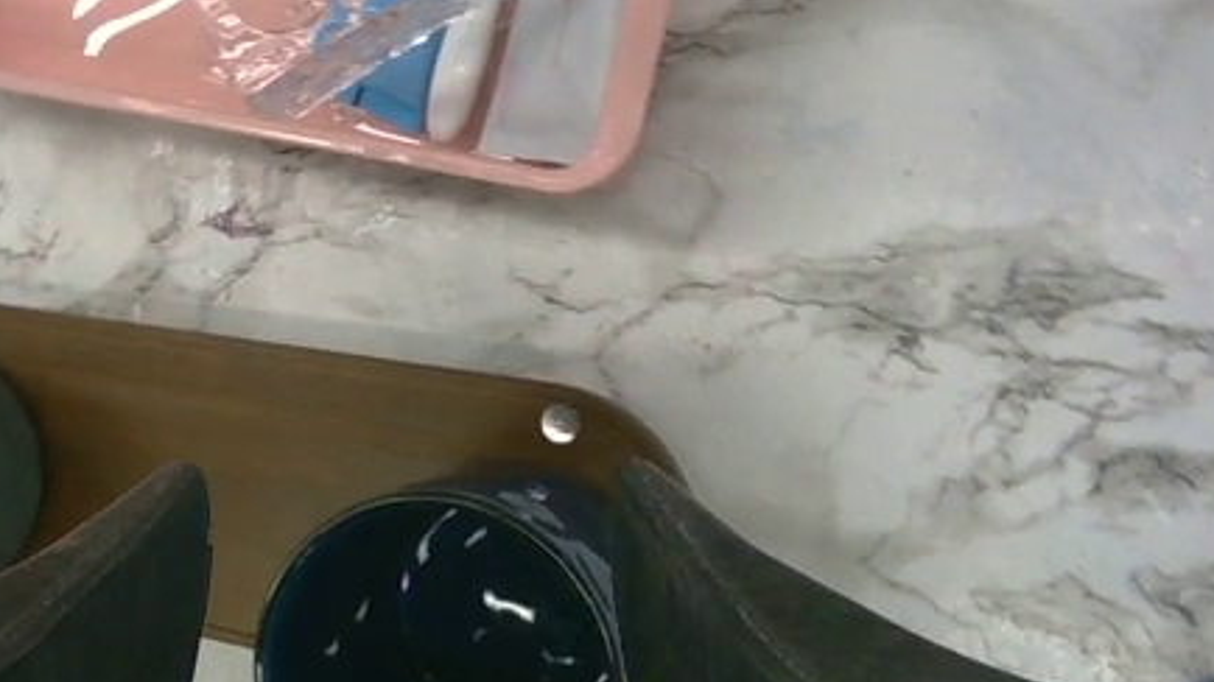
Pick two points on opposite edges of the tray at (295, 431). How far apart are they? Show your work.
Physical size ~ 9.9 cm
Edge pixels: (252, 640), (293, 347)
Size in the image = sqrt((293 - 252)**2 + (640 - 347)**2) = 296 px
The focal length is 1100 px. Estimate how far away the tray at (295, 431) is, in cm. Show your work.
Distance = focal length * physical size / size in the image = 1100 * 9.9 / 296 = 36.8 cm
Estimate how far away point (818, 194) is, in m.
0.329
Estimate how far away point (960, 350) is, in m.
0.318
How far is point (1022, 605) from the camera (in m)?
0.315
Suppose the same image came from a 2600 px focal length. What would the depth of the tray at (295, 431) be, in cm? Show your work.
Distance = focal length * physical size / size in the image = 2600 * 9.9 / 296 = 87.0 cm
